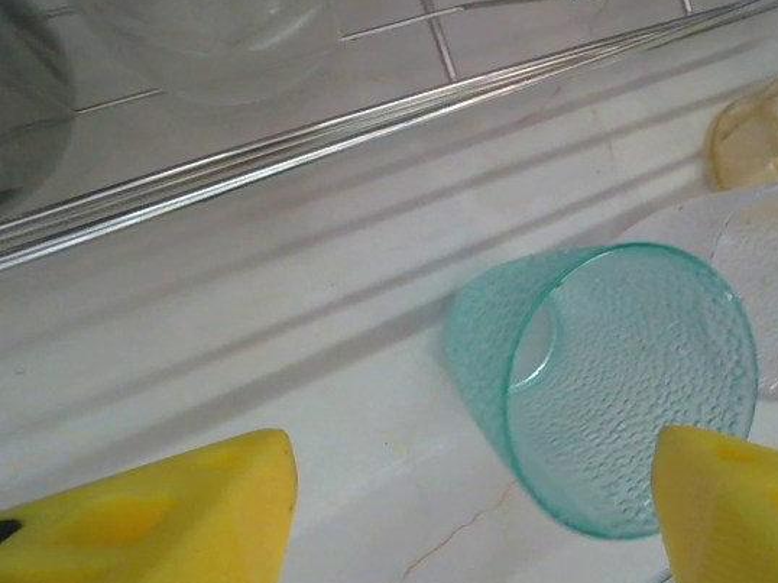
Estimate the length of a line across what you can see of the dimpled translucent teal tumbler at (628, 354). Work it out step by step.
True size ≈ 7.5 cm
Edge pixels: (500, 456), (722, 280)
Size in the image = √((722 − 500)² + (456 − 280)²) = 283 px
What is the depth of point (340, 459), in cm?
21.9
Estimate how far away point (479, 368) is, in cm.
15.5
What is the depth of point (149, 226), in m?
0.198
